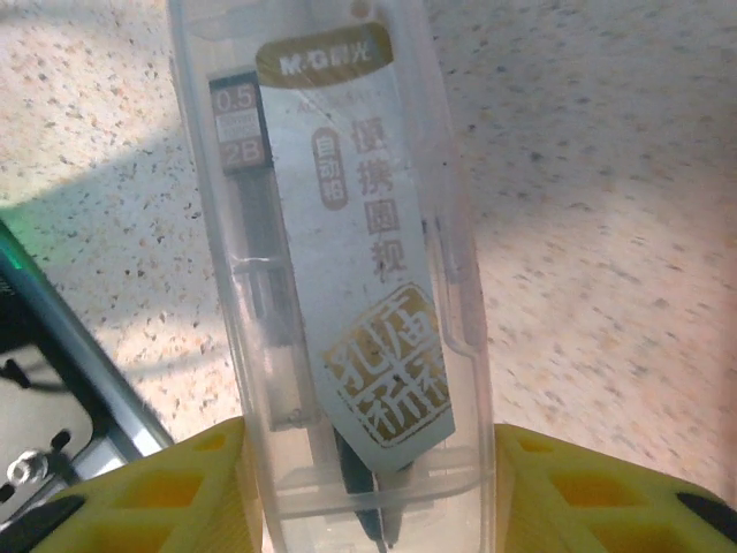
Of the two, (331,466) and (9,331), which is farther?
(9,331)

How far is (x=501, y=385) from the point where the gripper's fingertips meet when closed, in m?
0.098

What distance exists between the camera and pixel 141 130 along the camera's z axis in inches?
7.94

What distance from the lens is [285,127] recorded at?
0.081 m

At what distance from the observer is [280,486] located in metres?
0.082

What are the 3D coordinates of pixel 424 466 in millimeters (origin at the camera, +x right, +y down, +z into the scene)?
(9, 32, 79)

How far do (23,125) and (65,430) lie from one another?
14.3 centimetres

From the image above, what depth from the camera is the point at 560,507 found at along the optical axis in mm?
60

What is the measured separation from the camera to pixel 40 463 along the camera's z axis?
0.647 ft

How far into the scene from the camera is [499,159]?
18.0 centimetres

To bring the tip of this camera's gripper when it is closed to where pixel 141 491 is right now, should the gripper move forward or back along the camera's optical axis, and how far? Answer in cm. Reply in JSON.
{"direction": "back", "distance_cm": 2.3}

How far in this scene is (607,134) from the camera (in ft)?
0.572

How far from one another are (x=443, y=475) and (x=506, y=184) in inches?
5.11

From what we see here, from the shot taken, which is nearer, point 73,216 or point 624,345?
point 624,345

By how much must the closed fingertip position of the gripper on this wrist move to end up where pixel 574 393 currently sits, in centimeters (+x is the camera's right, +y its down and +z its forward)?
(7.7, 0.9, 8.0)

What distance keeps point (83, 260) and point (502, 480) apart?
0.202 m

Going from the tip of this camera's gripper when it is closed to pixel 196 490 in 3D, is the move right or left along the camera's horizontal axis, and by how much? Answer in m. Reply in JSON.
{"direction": "left", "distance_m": 0.028}

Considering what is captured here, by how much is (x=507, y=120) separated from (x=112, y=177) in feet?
0.572

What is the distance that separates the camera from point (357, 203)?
3.13 inches

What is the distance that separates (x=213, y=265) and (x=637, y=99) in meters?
0.184

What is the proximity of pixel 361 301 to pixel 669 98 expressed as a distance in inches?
6.56

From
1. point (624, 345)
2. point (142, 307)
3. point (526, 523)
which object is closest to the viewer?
point (526, 523)

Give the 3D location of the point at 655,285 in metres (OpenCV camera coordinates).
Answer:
(0.109, 0.002, 0.170)

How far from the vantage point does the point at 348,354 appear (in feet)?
0.257

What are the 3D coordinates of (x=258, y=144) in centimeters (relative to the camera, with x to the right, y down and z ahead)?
(-2.0, -2.5, 8.1)

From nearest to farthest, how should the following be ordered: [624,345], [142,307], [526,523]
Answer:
[526,523] < [624,345] < [142,307]

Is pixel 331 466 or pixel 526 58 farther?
pixel 526 58
